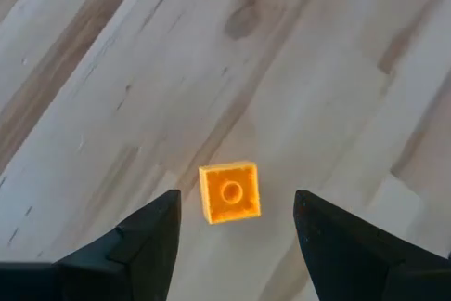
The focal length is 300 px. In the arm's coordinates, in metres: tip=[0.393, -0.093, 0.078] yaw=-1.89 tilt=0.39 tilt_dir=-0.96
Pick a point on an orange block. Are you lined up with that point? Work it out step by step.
Orange block: pixel (228, 183)
Where the gripper would land: (204, 181)
Offset right in the image ≈ 0.014 m
Offset up in the image ≈ -0.002 m
Image right, in the arm's axes = (cos(yaw), sin(yaw)) = (cos(-1.89), sin(-1.89)) = (-0.314, -0.949)
Image up, in the arm's axes = (-sin(yaw), cos(yaw)) = (0.949, -0.314)
Move = offset right × image right + offset up × image up = 0.014 × (-0.314, -0.949) + (-0.002) × (0.949, -0.314) = (-0.006, -0.013) m
New position = tip + move = (0.393, -0.093) + (-0.006, -0.013) = (0.387, -0.106) m
Length of the move = √((-0.006)² + (-0.013)²) = 0.014 m
Lined up (within 0.02 m)? 0.014 < 0.02, so yes
